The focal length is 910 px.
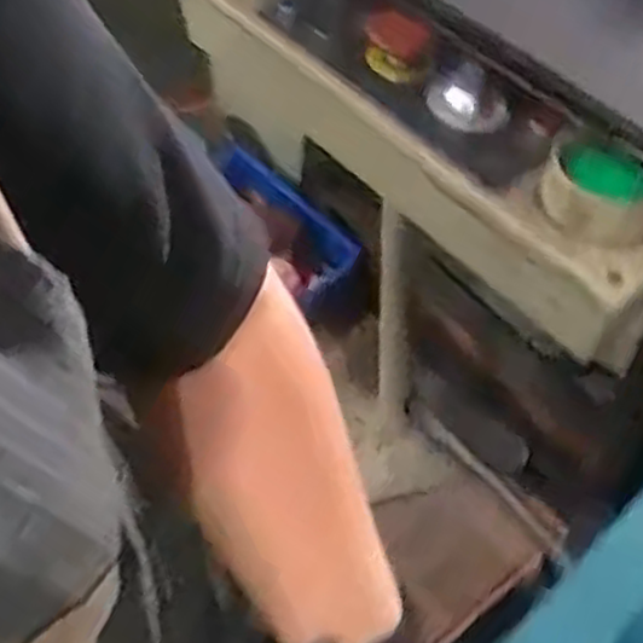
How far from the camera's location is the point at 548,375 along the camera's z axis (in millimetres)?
1386

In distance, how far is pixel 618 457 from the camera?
1.379m

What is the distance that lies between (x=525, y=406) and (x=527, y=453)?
7.8cm

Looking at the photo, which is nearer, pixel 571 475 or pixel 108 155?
pixel 108 155

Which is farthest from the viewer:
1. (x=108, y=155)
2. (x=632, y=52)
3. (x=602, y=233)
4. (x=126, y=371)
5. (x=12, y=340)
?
(x=632, y=52)

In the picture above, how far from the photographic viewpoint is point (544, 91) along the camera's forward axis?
0.809 meters

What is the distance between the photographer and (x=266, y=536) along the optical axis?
36.6 centimetres

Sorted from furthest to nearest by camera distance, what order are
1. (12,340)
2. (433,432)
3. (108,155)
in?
(433,432)
(108,155)
(12,340)

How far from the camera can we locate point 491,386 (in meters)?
1.422

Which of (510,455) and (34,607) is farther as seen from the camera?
(510,455)

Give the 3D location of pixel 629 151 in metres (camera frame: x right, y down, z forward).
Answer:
(0.242, -0.134, 0.713)

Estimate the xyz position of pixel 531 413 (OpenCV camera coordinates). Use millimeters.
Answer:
(324, 143, 1415)

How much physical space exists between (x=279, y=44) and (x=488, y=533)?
806mm

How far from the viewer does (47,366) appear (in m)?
0.252

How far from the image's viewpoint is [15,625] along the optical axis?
0.242 meters

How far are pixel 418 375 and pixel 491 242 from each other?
0.706 meters

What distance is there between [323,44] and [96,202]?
57.2 cm

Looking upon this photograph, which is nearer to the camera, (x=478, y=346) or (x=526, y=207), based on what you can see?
(x=526, y=207)

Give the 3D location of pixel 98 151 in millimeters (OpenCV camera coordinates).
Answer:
(-73, -56, 295)

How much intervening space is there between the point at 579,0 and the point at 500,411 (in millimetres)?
766

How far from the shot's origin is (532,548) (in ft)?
4.343

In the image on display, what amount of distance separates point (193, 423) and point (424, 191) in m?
0.459

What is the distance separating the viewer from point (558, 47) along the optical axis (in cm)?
81.6
